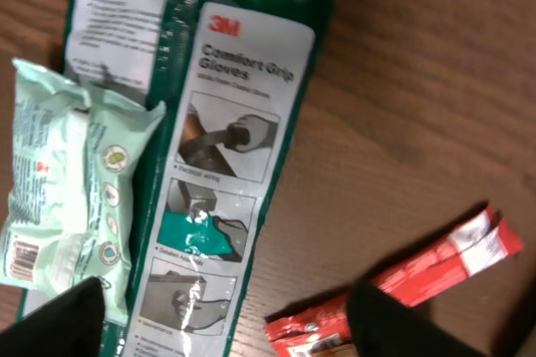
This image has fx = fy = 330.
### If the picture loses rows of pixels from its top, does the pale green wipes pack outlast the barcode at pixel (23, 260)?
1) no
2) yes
1

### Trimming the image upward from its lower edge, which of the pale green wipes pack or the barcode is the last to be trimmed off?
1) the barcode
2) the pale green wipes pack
2

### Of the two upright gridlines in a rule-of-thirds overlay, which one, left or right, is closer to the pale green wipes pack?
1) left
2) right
1

